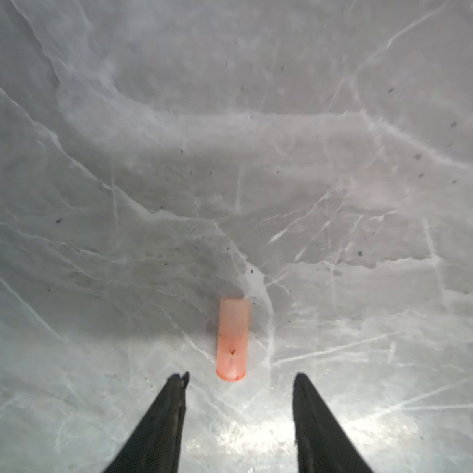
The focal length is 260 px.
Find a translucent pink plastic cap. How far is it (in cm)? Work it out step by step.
Location: (231, 340)
Opposite edges: (217, 338), (248, 340)
Span in the image = sqrt((248 - 217)^2 + (340 - 338)^2) = 31 px
Actual span ≈ 1.5 cm
Depth = focal length * actual span / span in the image = 260 * 1.5 / 31 = 12.6 cm
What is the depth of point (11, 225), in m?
0.143
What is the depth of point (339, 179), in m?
0.148
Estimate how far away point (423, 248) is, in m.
0.147
